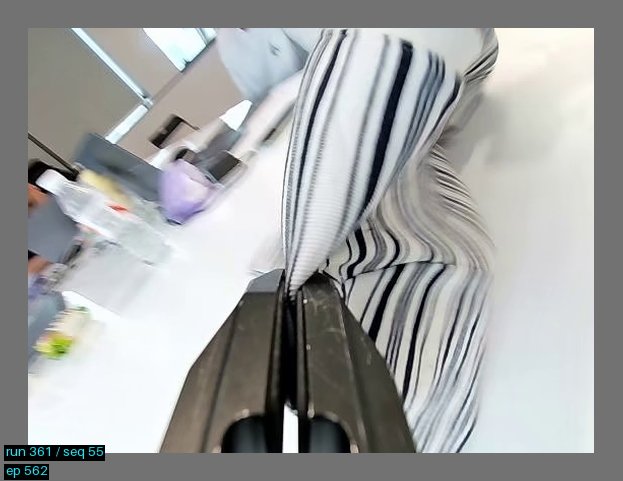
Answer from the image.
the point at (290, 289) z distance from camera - 8 cm
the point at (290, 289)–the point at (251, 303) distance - 1 cm
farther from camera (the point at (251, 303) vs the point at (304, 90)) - the point at (304, 90)
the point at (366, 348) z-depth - 6 cm
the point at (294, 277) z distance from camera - 8 cm
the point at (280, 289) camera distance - 8 cm
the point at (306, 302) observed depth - 7 cm
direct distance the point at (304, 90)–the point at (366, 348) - 9 cm
